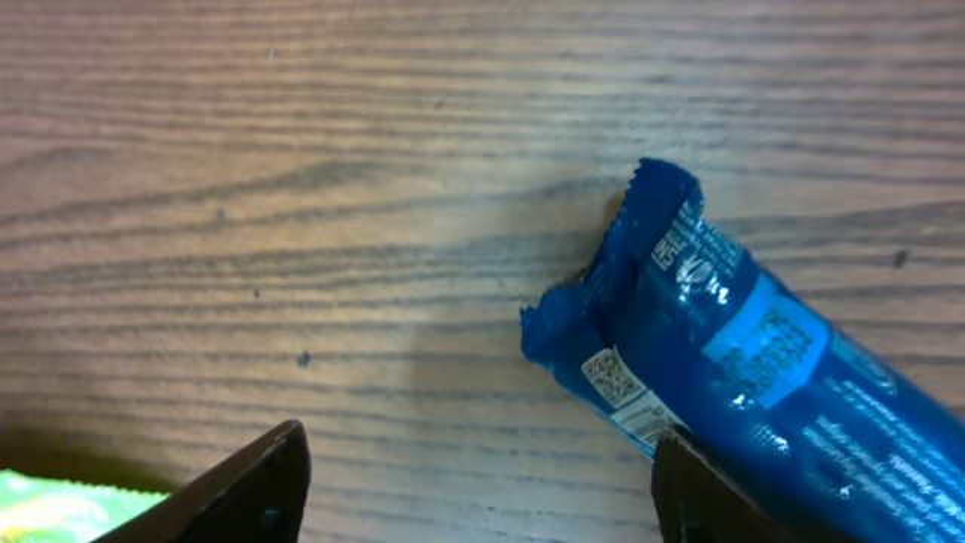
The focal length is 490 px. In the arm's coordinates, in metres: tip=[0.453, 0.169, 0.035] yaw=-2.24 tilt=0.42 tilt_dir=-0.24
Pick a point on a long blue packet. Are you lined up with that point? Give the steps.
Long blue packet: pixel (679, 338)
Where the gripper would land: (506, 385)
Error right in the image ≈ 0.037 m
Error up in the image ≈ 0.022 m
Image right, in the arm's axes = (cos(yaw), sin(yaw)) = (cos(-2.24), sin(-2.24)) = (-0.620, -0.784)
Image up, in the arm's axes = (-sin(yaw), cos(yaw)) = (0.784, -0.620)
Move = error right · image right + error up · image up = 0.037 · (-0.620, -0.784) + 0.022 · (0.784, -0.620) = (-0.006, -0.043) m
Target = tip + move = (0.453, 0.169) + (-0.006, -0.043) = (0.447, 0.126) m
Distance to move = √((-0.006)² + (-0.043)²) = 0.043 m
Lined up (within 0.02 m)? 0.043 ≥ 0.02, so no
